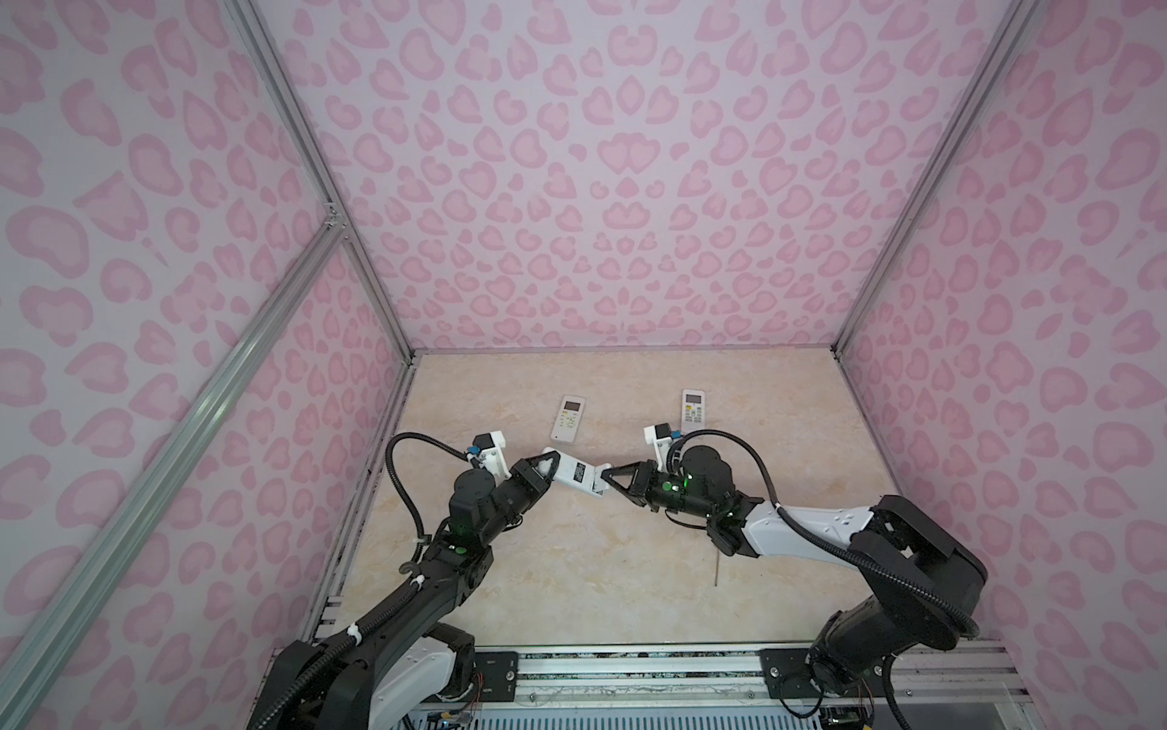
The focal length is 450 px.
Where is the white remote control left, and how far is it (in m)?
(569, 417), 1.068 m
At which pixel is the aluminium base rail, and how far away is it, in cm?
(613, 676), 75.9 cm
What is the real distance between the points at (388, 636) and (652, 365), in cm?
87.2
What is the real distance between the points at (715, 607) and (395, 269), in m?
0.99
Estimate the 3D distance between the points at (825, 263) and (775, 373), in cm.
29.1
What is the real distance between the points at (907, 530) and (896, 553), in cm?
6.4
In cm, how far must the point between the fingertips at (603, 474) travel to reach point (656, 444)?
11.0
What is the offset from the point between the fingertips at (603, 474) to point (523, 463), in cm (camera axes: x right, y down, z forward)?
-13.1, -3.2, -7.6
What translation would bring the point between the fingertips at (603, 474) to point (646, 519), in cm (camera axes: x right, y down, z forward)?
8.8, 11.2, 11.6
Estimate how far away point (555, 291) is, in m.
1.12
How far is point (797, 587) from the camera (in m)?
0.85
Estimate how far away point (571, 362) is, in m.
1.20
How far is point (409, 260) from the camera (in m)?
1.04
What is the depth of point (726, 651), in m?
0.78
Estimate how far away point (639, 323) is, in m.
1.21
